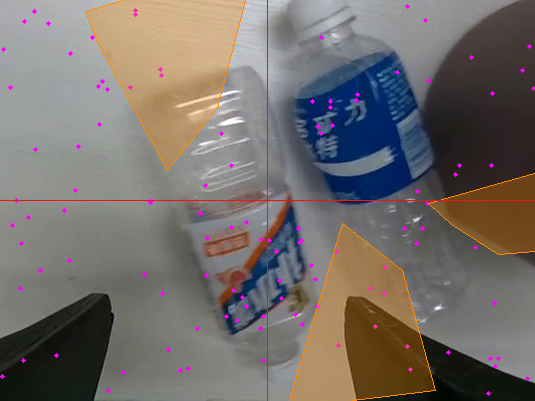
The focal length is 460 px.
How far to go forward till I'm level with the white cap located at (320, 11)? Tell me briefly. Roughly 160mm ahead of the tips.
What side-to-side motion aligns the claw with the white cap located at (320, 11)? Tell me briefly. From here, 44mm right.
